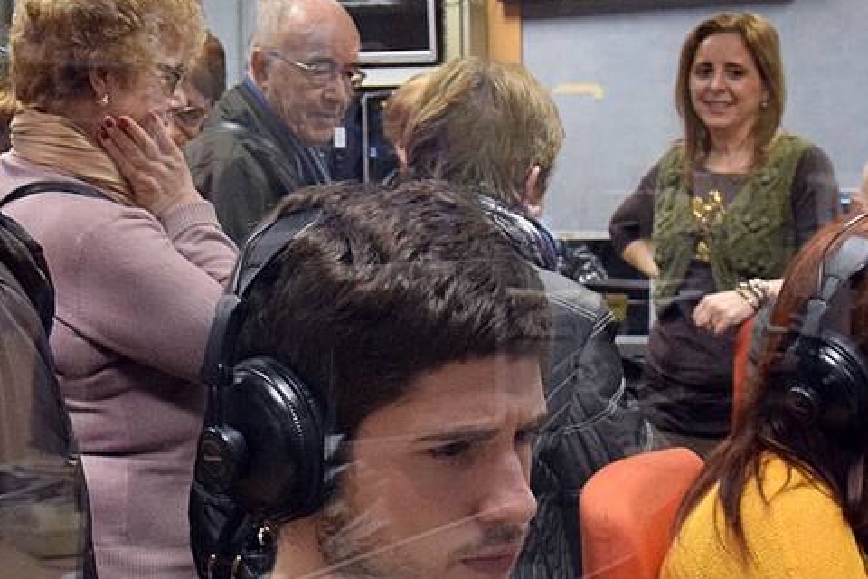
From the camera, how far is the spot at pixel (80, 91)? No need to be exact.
About 231 cm
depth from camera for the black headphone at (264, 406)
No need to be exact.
About 185 cm
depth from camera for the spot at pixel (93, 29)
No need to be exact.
About 234 cm
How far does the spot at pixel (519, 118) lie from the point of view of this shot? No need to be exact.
About 236 cm
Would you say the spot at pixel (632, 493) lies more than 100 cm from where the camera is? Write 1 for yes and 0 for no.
1
